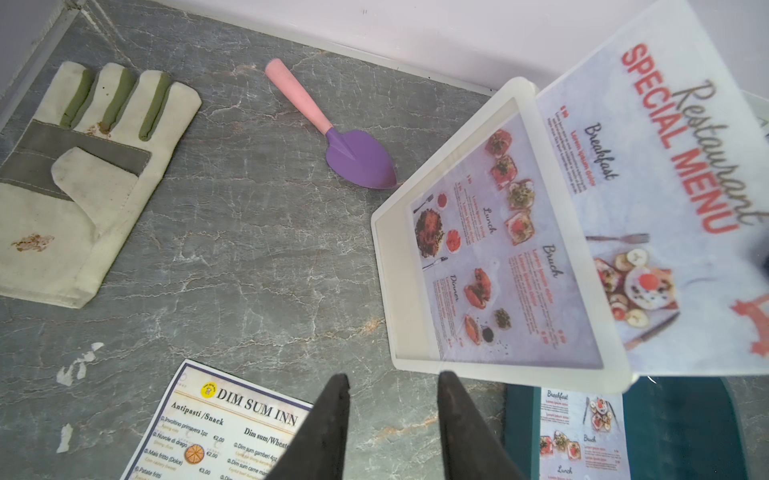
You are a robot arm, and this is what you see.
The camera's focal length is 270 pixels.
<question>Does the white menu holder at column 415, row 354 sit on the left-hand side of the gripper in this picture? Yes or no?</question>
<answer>no</answer>
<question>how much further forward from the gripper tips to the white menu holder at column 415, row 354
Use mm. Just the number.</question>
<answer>124</answer>
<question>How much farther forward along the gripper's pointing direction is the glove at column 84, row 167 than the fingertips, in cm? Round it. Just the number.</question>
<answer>22</answer>
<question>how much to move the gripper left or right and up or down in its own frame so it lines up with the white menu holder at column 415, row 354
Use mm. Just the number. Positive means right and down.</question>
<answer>27, 126</answer>
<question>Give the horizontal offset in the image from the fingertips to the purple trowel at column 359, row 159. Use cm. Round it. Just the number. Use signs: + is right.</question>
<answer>-4</answer>
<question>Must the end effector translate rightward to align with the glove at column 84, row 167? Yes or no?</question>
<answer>no</answer>
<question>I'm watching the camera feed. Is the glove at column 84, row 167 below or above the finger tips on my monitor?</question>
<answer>above</answer>
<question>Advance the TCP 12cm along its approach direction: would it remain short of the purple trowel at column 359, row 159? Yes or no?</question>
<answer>yes</answer>
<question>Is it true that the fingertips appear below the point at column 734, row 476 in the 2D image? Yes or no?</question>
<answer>no</answer>
